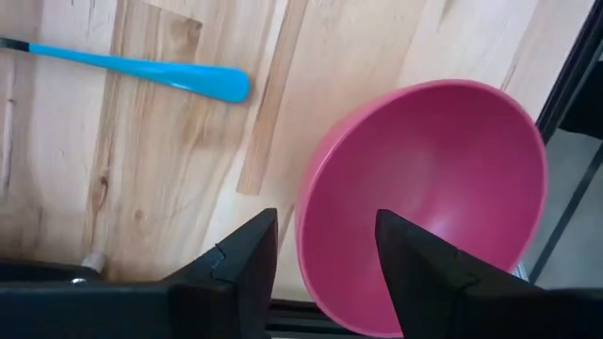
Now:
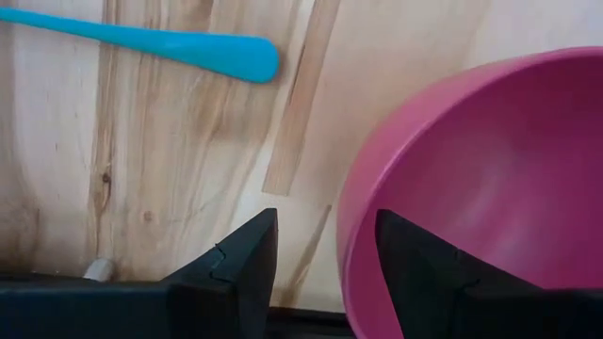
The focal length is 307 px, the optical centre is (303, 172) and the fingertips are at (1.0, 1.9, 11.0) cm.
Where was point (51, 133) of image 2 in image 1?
[60, 142]
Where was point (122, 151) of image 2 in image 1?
[120, 157]
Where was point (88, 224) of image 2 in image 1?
[85, 221]
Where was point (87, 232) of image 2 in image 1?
[84, 228]
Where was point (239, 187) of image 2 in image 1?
[217, 189]
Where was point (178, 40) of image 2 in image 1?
[169, 70]
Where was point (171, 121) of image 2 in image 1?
[161, 133]
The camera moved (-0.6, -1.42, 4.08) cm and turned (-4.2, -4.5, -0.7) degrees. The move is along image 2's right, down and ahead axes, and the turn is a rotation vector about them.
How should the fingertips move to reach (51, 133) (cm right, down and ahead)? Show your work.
In image 1: (60, 142)
Lens distortion: small
With the camera's turn undone = (60, 142) rotated by (4.2, 4.5, 0.7) degrees = (95, 119)
Shift in x = 95 - 51 = 44 px
Pixels from centre = 95 - 303 = -208 px
Depth = (focal length * move right - pixels from centre * move ahead) / shift = (307 * (-0.6) - (-208) * 4.08) / 44 = (-184.2 - (-848.64)) / 44 = 664.44 / 44 = 15.1 cm
Right of the camera: about -12.6 cm
Down from the camera: about -1.9 cm
From the fingertips = (right, down, depth) - fingertips = (-12.6, -1.9, 15.1) - (1.0, 1.9, 11.0) = (-13.6, -3.8, 4.1) cm
Between the fingers? no
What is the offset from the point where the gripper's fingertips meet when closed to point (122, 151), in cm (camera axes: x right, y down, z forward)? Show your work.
In image 1: (120, 157)
Lens distortion: small
With the camera's turn undone = (120, 157) rotated by (4.2, 4.5, 0.7) degrees = (151, 133)
Shift in x = 151 - 122 = 29 px
Pixels from centre = 151 - 303 = -152 px
Depth = (focal length * move right - pixels from centre * move ahead) / shift = (307 * (-0.6) - (-152) * 4.08) / 29 = (-184.2 - (-620.16)) / 29 = 435.96 / 29 = 15.0 cm
Right of the camera = (x - centre x) * depth / focal length = (122 - 303) * 15.0 / 307 = -8.8 cm
Down from the camera = (y - centre y) * depth / focal length = (151 - 172) * 15.0 / 307 = -1.0 cm
From the fingertips = (right, down, depth) - fingertips = (-8.8, -1.0, 15.0) - (1.0, 1.9, 11.0) = (-9.8, -2.9, 4.0) cm
Between the fingers? no
